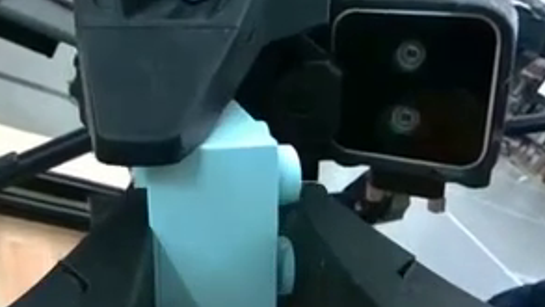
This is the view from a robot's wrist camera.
<question>What's the camera's distance to point (324,278) (mm)?</question>
<answer>80 mm.</answer>
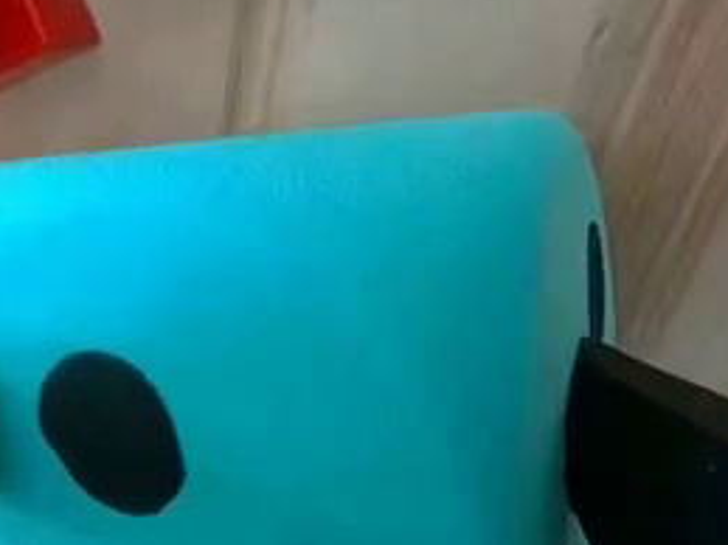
<question>What's the camera's distance to point (642,15) (mm)?</question>
<answer>138 mm.</answer>
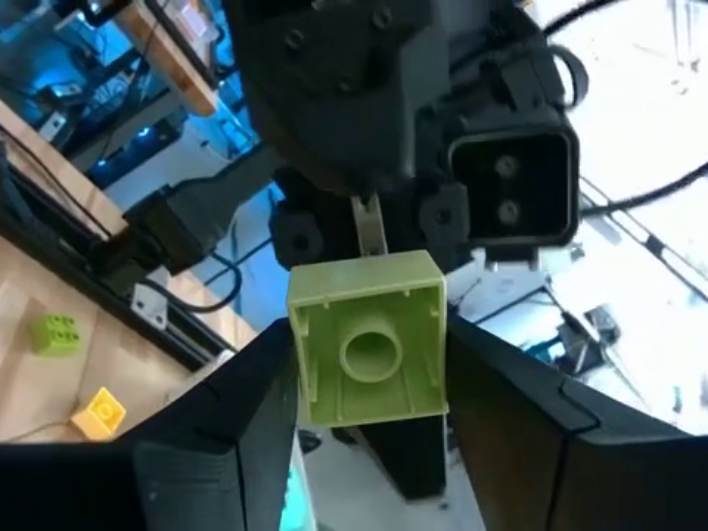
<question>What's the camera's distance to point (410,301) (mm)?</question>
<answer>101 mm.</answer>
